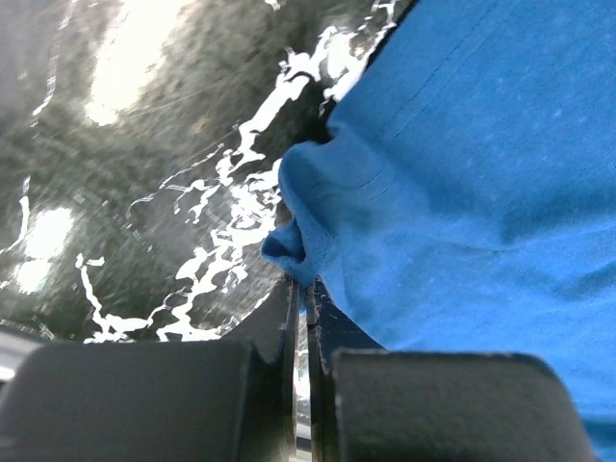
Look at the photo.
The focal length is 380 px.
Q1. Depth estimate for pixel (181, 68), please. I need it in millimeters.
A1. Approximately 120 mm.

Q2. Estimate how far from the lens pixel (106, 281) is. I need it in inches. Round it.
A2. Somewhere near 7 in.

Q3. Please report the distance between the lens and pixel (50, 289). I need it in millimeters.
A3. Somewhere near 174 mm.

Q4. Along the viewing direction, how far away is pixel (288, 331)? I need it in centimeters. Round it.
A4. Estimated at 9 cm.

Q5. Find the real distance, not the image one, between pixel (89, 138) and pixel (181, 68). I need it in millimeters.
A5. Best guess: 43 mm.

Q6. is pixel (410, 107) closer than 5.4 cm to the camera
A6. no

